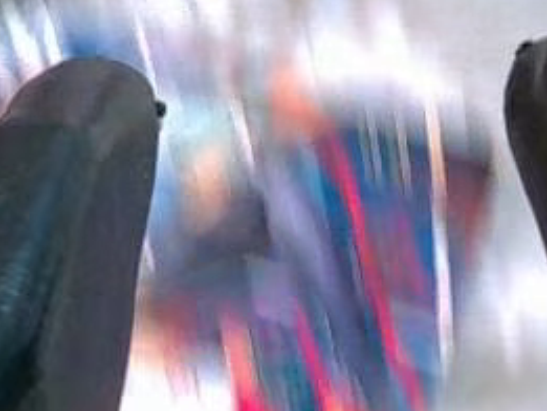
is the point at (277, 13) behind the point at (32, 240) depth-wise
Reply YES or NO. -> YES.
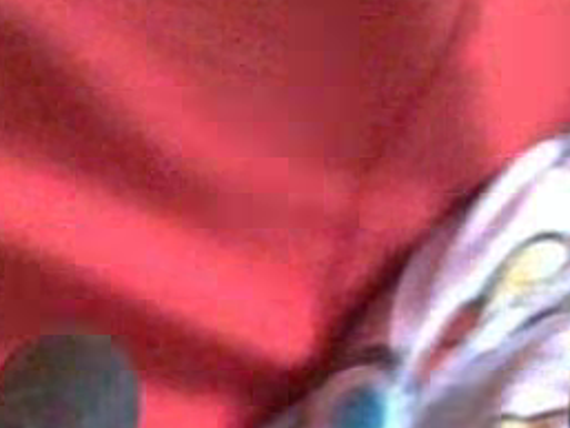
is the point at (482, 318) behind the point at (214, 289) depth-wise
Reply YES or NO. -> YES.
